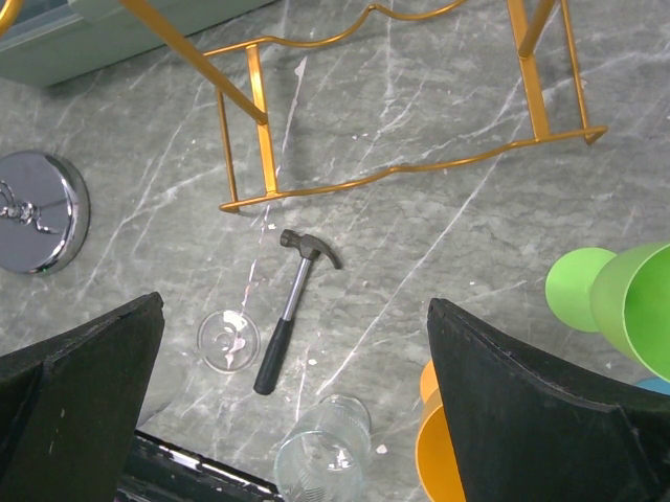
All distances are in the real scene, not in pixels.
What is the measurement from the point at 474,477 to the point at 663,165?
0.409 m

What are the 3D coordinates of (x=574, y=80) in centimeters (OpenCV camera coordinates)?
(21.5, -15.4, 41.7)

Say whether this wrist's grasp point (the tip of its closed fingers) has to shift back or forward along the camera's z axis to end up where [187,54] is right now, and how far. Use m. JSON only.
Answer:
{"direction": "forward", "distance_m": 0.132}

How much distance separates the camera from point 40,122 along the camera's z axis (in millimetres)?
514

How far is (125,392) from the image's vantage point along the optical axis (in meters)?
0.117

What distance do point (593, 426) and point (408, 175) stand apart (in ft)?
1.284

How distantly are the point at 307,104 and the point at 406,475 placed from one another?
37.8 cm

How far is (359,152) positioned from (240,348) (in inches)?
9.25

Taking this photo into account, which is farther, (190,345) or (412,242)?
(190,345)

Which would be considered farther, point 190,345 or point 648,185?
point 190,345

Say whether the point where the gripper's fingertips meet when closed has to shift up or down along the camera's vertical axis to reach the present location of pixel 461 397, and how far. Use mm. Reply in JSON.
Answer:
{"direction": "down", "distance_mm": 19}

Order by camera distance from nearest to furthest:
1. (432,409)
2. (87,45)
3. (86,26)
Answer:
(432,409) < (86,26) < (87,45)

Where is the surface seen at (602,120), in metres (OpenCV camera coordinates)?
(0.237, -0.116, 0.413)

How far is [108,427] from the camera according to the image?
0.352ft

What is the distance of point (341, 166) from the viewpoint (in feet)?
1.485

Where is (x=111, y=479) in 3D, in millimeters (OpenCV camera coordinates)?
(-56, 57, 110)

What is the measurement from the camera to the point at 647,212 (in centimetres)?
40.6

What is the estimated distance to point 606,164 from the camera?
41.2 cm

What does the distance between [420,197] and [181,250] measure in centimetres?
25.5

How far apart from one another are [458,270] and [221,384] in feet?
0.878

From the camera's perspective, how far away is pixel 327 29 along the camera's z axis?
456mm

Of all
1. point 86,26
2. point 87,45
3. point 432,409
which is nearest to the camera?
point 432,409

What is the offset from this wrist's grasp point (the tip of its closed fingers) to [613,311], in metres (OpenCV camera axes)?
(0.174, 0.017, 0.120)

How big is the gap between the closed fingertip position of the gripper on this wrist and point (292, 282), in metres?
0.313

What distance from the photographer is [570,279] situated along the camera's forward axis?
1.357 ft

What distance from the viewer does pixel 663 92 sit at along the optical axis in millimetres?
405
